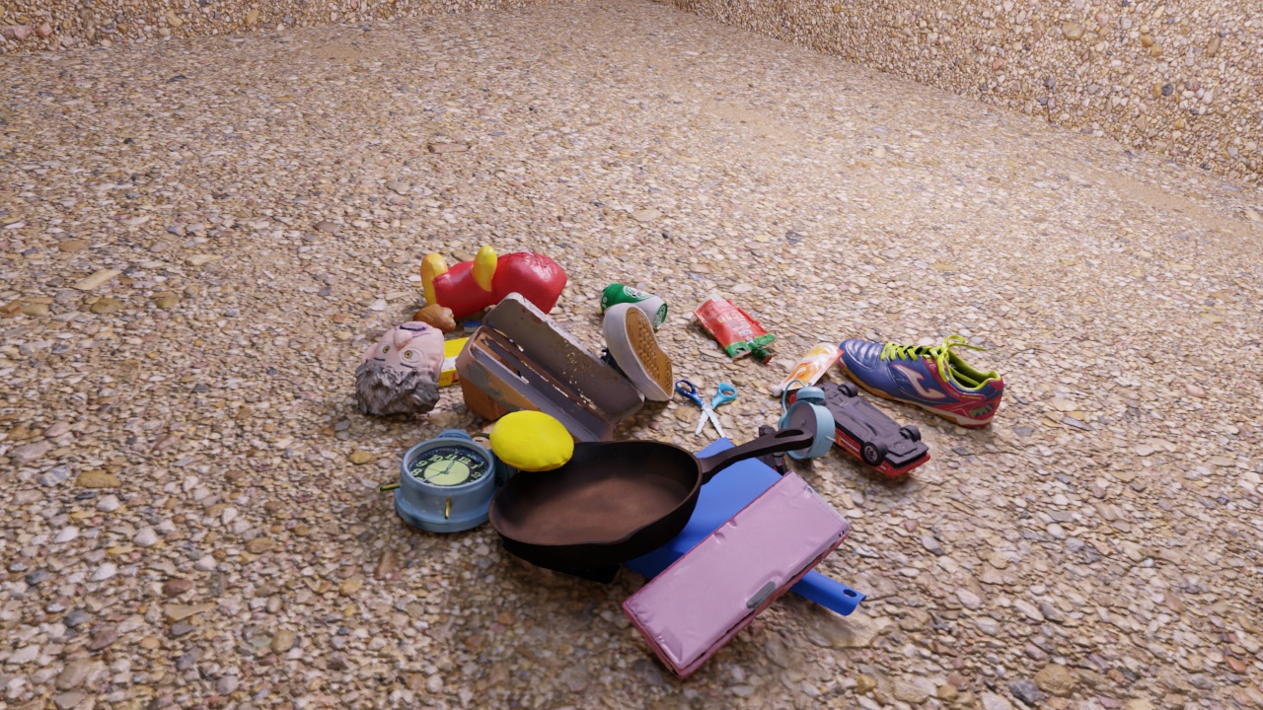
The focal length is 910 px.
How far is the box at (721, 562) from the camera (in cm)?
89.2
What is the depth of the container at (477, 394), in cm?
115.8
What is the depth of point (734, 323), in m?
1.368
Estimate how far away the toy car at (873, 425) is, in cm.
118.2
